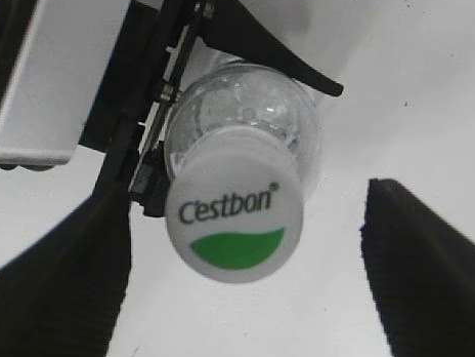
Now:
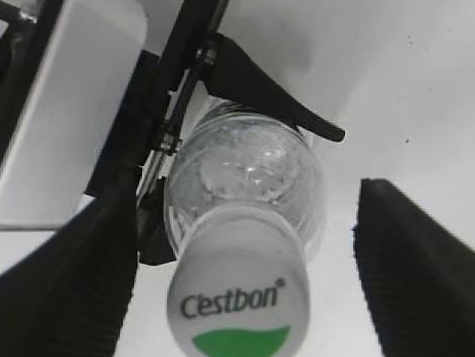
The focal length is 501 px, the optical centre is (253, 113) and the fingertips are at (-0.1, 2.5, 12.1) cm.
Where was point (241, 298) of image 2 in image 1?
[237, 202]
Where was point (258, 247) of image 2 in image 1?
[253, 155]
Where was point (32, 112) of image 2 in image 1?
[31, 41]
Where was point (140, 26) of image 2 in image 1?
out of view
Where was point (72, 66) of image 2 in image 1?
out of view
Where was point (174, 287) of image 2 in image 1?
[173, 195]
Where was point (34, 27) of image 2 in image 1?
out of view
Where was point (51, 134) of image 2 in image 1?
[51, 65]
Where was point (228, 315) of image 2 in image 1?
[225, 219]
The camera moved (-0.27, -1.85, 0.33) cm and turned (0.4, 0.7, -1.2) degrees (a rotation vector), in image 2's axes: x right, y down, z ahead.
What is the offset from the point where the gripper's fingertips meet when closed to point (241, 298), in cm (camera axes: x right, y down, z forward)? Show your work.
In image 1: (237, 202)
Lens distortion: small
Corrected for the turn = (237, 202) rotated by (-0.4, -0.7, 1.2) degrees = (229, 205)
Parallax in y = 205 - 298 = -93 px
Pixels from centre = 205 - 113 = 92 px
Depth = (focal length * move down - pixels from centre * move ahead) / parallax = (501 * (-1.85) - 92 * 0.33) / (-93) = (-926.85 - 30.36) / (-93) = -957.21 / (-93) = 10.3 cm
Right of the camera = (x - centre x) * depth / focal length = (241 - 253) * 10.3 / 501 = -0.2 cm
Down from the camera = (y - centre y) * depth / focal length = (298 - 113) * 10.3 / 501 = 3.8 cm
Offset = (right, down, depth) - fingertips = (-0.2, 3.8, 10.3) - (-0.1, 2.5, 12.1) = (-0.1, 1.3, -1.8) cm
If I closed now, would that point be between the fingertips? yes
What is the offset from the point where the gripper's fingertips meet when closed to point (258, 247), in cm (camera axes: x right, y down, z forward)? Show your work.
In image 1: (253, 155)
Lens distortion: small
Corrected for the turn = (253, 155) rotated by (-0.4, -0.7, 1.2) degrees = (246, 158)
Parallax in y = 158 - 247 = -89 px
Pixels from centre = 158 - 113 = 45 px
Depth = (focal length * move down - pixels from centre * move ahead) / parallax = (501 * (-1.85) - 45 * 0.33) / (-89) = (-926.85 - 14.85) / (-89) = -941.7 / (-89) = 10.6 cm
Right of the camera = (x - centre x) * depth / focal length = (258 - 253) * 10.6 / 501 = 0.1 cm
Down from the camera = (y - centre y) * depth / focal length = (247 - 113) * 10.6 / 501 = 2.8 cm
Offset = (right, down, depth) - fingertips = (0.1, 2.8, 10.6) - (-0.1, 2.5, 12.1) = (0.2, 0.3, -1.5) cm
If I closed now, would that point be between the fingertips? yes
